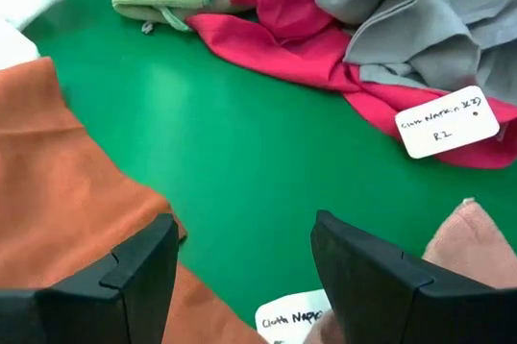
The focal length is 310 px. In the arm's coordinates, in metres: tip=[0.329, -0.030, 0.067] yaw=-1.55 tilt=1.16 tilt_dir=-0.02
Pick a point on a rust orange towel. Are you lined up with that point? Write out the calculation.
Rust orange towel: at (11, 161)
Where the gripper would land if lowered vertically: (224, 305)
Gap right in the image ~ -0.126 m
Gap up in the image ~ 0.068 m
Image right, in the arm's axes = (cos(yaw), sin(yaw)) = (cos(-1.55), sin(-1.55)) = (0.021, -1.000)
Image up, in the arm's axes = (-sin(yaw), cos(yaw)) = (1.000, 0.021)
Move = gap right * image right + gap up * image up = -0.126 * (0.021, -1.000) + 0.068 * (1.000, 0.021) = (0.065, 0.127) m
New position = tip + move = (0.329, -0.030) + (0.065, 0.127) = (0.394, 0.097) m
Distance to move = sqrt(0.065**2 + 0.127**2) = 0.143 m
Lined up (within 0.02 m)? 0.143 >= 0.02, so no
